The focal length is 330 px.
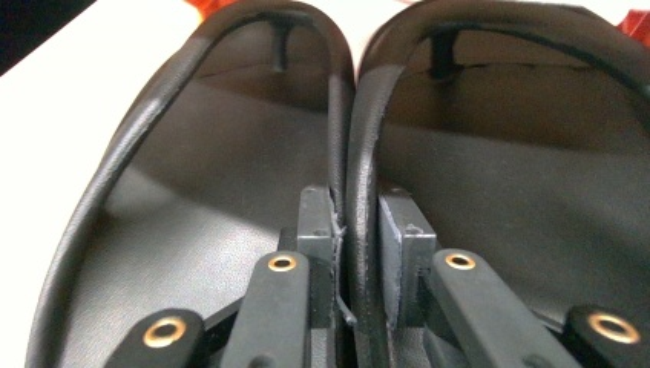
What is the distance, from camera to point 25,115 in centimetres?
32.4

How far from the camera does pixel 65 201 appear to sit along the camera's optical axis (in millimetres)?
261

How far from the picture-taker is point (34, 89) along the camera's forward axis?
1.131ft

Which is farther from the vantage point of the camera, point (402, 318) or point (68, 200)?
point (68, 200)

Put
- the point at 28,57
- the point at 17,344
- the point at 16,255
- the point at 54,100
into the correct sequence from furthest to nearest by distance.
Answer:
1. the point at 28,57
2. the point at 54,100
3. the point at 16,255
4. the point at 17,344

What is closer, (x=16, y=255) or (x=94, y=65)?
(x=16, y=255)

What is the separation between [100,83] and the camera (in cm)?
33.5

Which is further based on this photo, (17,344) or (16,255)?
(16,255)

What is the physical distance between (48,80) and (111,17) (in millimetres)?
111

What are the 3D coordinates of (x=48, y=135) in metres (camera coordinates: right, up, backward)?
(-0.254, 0.044, -0.304)

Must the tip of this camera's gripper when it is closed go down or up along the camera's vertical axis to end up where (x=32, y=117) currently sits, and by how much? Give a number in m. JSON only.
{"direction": "up", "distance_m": 0.071}

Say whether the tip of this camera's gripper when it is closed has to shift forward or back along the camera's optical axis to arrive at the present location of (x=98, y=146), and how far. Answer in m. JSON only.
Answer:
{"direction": "forward", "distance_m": 0.176}

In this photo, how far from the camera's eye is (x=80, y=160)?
282 mm

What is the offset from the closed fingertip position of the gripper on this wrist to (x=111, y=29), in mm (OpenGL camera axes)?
(-259, 187, -275)

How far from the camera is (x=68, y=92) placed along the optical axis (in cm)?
33.4

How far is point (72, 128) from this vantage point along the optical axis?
1.001 feet

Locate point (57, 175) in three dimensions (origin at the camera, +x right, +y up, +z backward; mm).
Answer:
(-223, 7, -276)

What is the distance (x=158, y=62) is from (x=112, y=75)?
0.05m

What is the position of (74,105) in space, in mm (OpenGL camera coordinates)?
(-244, 77, -323)

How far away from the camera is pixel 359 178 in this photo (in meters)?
0.09

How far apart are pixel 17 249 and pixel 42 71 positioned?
8.79 inches

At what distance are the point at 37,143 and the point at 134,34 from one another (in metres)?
0.16

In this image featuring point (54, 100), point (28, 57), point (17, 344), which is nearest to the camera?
point (17, 344)

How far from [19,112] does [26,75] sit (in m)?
0.06

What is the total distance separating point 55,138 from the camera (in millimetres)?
300

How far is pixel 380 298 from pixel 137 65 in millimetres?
367

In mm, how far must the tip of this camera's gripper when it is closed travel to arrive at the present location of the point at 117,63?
354
